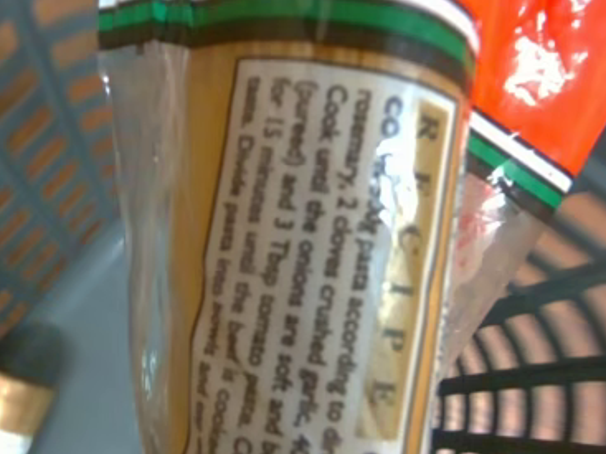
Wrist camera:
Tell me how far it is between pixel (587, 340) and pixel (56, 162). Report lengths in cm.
23.7cm

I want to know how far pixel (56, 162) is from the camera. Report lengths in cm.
24.8cm

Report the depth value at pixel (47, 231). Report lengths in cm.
27.9cm

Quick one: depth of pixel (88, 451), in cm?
30.4cm

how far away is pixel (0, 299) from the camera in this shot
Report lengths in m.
0.280m

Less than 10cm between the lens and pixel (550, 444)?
no

